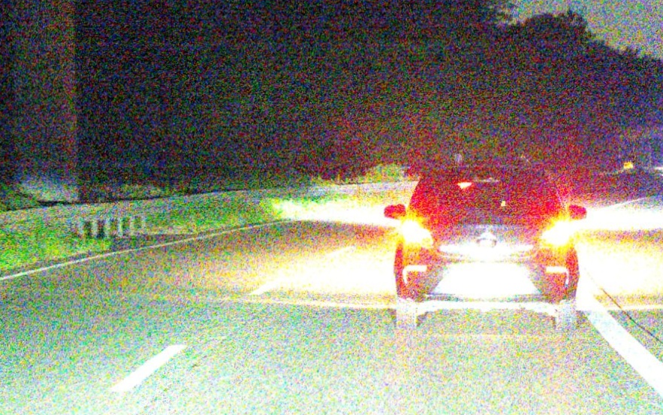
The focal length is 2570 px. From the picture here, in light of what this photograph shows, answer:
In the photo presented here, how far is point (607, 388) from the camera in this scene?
17105 mm

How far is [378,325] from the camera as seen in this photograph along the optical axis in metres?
23.2

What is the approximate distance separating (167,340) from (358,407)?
5542 mm

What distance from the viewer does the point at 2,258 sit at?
1339 inches

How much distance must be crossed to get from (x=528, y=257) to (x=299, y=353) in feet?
8.63

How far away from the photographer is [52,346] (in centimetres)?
2011

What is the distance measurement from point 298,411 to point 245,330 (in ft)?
22.5

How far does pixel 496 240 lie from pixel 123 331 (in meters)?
3.34

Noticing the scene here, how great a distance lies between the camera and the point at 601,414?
15.3 metres

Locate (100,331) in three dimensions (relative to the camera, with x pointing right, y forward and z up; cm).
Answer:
(-198, 2216, -106)

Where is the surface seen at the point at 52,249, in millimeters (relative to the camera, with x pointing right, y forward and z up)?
(-4043, 37496, -601)

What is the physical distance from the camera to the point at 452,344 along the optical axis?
813 inches

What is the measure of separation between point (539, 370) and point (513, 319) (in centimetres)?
284

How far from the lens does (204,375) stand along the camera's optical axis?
1780 centimetres

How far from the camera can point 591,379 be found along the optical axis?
17.8 metres

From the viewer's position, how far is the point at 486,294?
70.3 ft

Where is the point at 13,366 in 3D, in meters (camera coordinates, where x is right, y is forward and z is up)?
(-2.28, 18.49, -1.13)
